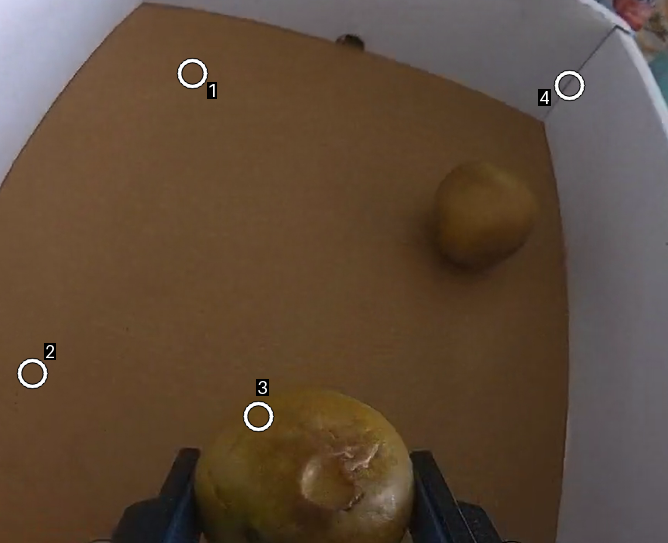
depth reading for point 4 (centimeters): 27.0
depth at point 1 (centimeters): 23.4
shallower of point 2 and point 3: point 3
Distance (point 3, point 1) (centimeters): 20.4
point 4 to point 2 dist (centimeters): 33.3
